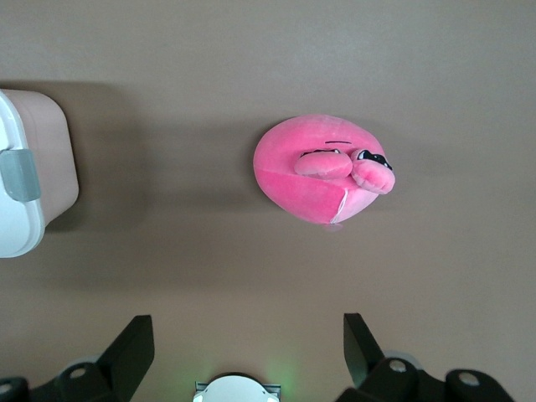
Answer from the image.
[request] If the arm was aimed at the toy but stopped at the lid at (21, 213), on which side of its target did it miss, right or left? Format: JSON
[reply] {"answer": "left"}
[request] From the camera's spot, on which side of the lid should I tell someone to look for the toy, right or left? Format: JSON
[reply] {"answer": "right"}
